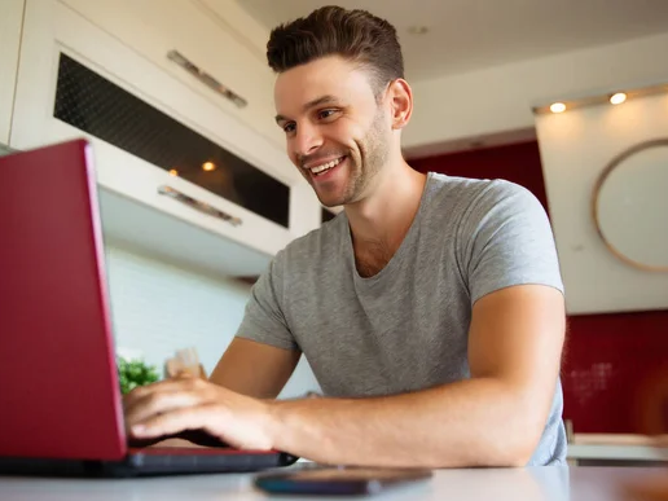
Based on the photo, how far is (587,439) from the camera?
257 centimetres

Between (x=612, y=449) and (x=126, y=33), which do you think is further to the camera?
(x=612, y=449)

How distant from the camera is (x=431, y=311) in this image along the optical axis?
1.08 meters

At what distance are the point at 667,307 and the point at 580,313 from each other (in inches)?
13.4

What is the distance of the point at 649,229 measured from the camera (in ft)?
8.32

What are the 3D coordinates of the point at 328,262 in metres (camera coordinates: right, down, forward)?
(-0.01, 0.02, 1.29)

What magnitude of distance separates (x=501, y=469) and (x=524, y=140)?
2.63m

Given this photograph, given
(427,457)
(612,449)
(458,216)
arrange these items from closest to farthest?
(427,457), (458,216), (612,449)

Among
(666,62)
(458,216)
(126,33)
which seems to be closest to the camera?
(458,216)

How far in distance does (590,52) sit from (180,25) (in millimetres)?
1843

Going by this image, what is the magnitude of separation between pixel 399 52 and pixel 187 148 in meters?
0.88

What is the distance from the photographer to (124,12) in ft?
6.03

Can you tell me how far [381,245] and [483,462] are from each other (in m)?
0.64

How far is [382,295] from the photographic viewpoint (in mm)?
1169

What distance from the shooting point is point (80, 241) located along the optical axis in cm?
42

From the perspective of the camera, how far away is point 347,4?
256 cm

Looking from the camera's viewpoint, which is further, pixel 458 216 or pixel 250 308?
pixel 250 308

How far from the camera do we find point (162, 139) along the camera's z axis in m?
1.95

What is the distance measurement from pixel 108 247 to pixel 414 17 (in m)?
1.54

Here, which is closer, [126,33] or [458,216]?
[458,216]

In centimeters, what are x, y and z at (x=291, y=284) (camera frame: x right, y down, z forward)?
(-9, 7, 130)

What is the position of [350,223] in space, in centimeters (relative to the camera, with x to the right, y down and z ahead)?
(3, -6, 133)

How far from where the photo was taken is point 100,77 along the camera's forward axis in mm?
1738
